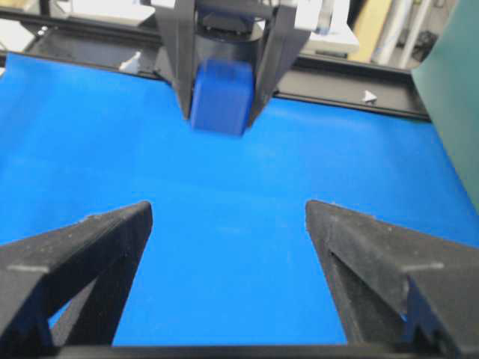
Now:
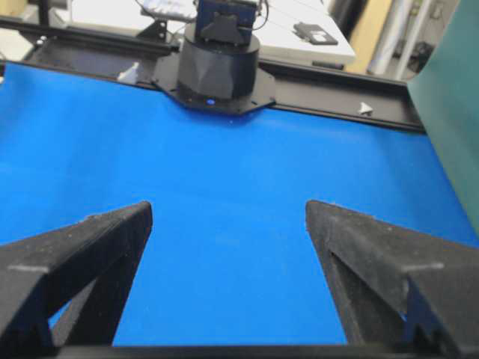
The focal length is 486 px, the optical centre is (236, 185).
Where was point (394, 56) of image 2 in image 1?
[398, 45]
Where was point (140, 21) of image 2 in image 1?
[141, 11]
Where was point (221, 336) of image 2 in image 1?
[225, 326]
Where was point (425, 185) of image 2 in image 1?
[431, 173]
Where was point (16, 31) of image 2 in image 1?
[17, 22]
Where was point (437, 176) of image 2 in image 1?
[443, 165]
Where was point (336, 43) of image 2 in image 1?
[339, 31]
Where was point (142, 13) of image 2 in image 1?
[143, 2]
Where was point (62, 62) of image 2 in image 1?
[63, 52]
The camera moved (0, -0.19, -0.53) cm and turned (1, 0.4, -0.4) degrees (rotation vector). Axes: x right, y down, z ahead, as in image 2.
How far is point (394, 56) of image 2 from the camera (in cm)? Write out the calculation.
Same point in image 1: (398, 45)
Lens distortion: small
Corrected for the turn = (398, 45) rotated by (-1, -0.4, 0.4) degrees = (394, 56)
Shift in x = 394 − 394 = 0 px, too small to triangulate
Estimated depth ≈ 241.5 cm
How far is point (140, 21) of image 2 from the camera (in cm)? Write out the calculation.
Same point in image 1: (141, 11)
Lens distortion: small
Corrected for the turn = (141, 11) rotated by (-1, -0.4, 0.4) degrees = (139, 20)
Shift in x = 139 − 140 = -1 px, too small to triangulate
Estimated depth ≈ 102.4 cm
